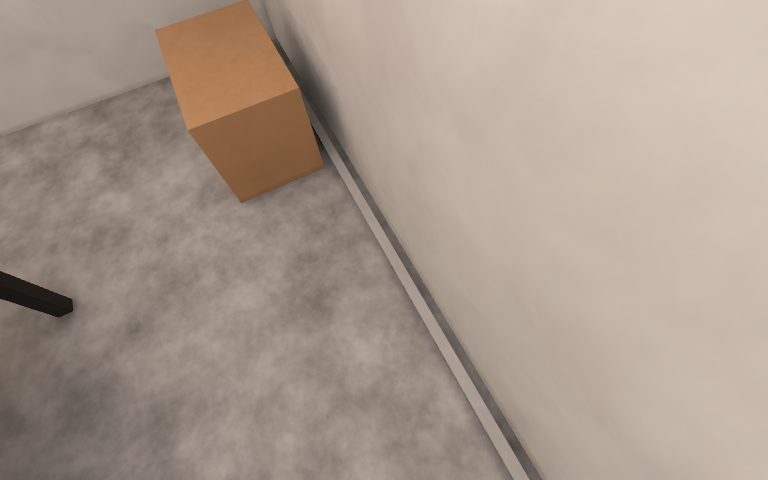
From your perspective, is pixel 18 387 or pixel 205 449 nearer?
pixel 205 449

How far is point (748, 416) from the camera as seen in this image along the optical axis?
423 millimetres

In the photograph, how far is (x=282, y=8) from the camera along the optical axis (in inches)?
77.12

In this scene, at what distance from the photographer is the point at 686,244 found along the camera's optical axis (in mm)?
400

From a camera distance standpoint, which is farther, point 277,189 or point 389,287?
point 277,189

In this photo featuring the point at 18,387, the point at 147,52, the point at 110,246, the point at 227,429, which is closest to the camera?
the point at 227,429

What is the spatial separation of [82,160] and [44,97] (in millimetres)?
528

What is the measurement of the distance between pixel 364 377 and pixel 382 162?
0.897 m

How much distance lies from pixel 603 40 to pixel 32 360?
92.87 inches

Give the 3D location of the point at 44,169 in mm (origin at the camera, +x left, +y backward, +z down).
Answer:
(2061, -2202, -428)

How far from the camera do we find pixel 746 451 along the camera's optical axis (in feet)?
1.467

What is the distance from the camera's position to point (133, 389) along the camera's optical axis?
156.7cm

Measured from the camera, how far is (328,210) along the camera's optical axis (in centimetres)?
193.7

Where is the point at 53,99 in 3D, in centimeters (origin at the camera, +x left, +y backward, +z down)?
(212.6, -233.3, -90.4)

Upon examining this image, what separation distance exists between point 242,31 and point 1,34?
4.590 ft

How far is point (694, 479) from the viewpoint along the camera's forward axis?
0.558 metres

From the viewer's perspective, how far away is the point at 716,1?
28.6 centimetres

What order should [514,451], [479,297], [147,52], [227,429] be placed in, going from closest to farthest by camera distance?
[479,297] → [514,451] → [227,429] → [147,52]

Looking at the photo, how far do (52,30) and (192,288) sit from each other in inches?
68.61

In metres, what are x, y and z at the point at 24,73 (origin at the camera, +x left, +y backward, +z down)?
(2.142, -2.161, -0.992)

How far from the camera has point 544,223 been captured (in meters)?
0.625

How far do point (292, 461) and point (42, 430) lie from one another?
1.077 m

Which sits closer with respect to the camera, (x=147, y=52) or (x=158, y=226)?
(x=158, y=226)
